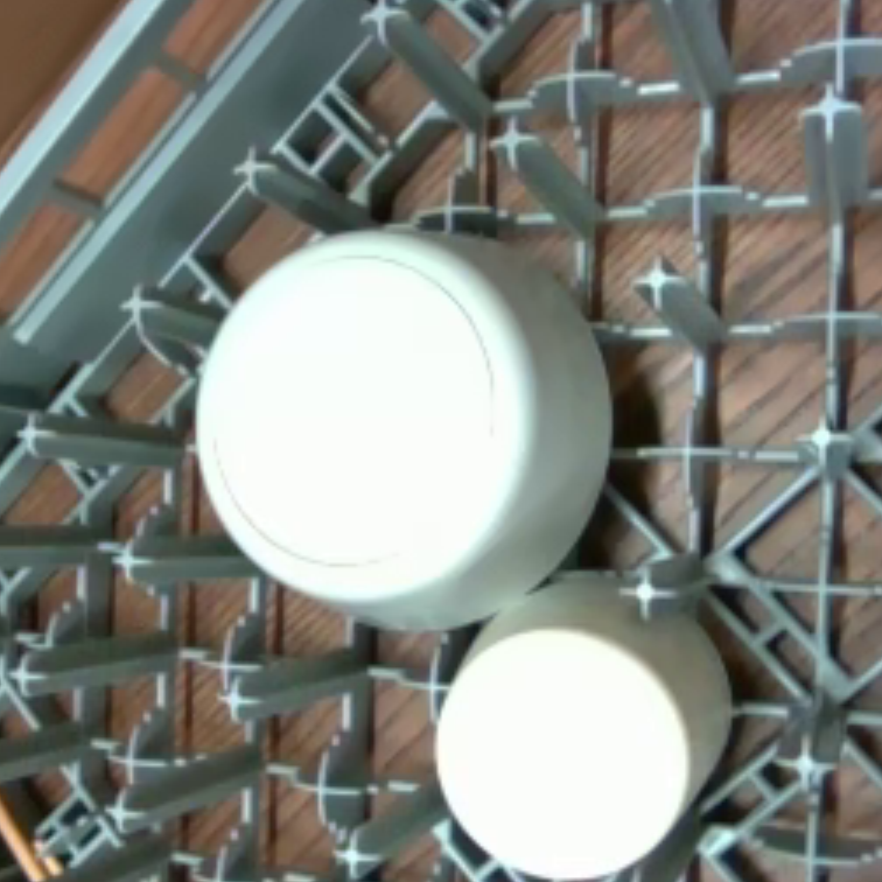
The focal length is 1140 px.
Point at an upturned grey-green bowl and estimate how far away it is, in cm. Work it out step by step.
Position in the image: (400, 425)
Endpoints: (197, 430), (610, 430)
Apparent size = 610 - 197 = 413 px
Real size ≈ 11.3 cm
Depth = focal length · real size / apparent size = 1140 · 11.3 / 413 = 31.2 cm
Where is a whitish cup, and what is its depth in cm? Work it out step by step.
Position in the image: (586, 736)
Endpoints: (460, 673), (698, 792)
Apparent size = √((698 - 460)² + (792 - 673)²) = 266 px
Real size ≈ 5.8 cm
Depth = focal length · real size / apparent size = 1140 · 5.8 / 266 = 24.9 cm
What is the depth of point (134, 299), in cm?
39.1
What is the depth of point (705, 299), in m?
0.317
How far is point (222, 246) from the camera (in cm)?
40.9
